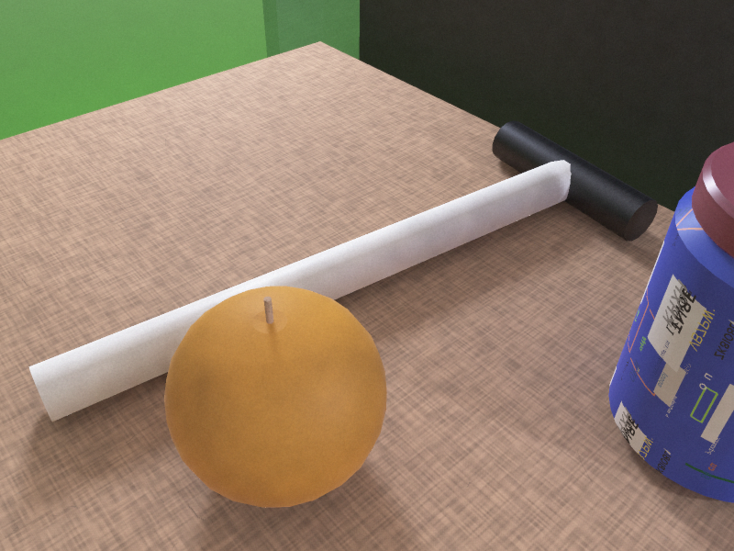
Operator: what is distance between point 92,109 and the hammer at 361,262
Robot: 178 centimeters
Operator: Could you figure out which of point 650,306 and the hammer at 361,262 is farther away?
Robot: the hammer at 361,262
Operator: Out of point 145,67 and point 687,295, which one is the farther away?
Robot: point 145,67
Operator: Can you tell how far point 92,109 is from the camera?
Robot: 188 centimeters
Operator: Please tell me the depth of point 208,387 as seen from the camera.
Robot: 22 centimeters
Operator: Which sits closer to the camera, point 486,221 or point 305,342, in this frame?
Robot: point 305,342
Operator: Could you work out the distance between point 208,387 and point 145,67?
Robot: 210 centimeters
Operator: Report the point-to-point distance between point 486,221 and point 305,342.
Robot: 18 centimeters
